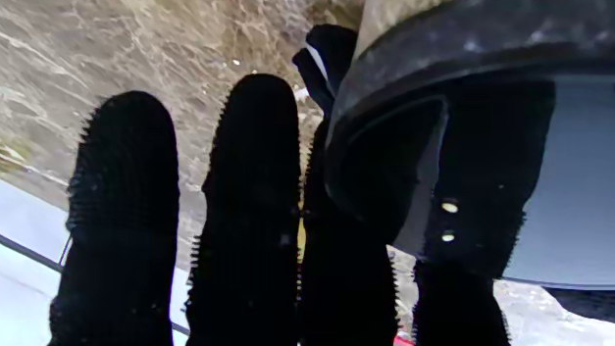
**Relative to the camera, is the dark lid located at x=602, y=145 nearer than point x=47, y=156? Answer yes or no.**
yes

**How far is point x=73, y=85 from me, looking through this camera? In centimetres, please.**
Somewhere near 30 centimetres.

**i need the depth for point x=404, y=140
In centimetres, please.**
About 8 centimetres.

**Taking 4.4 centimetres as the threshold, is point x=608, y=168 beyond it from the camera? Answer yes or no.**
yes

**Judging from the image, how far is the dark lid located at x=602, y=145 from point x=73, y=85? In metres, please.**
Close to 0.28 metres.

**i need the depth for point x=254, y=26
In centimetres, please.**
The camera is 21 centimetres from point x=254, y=26.

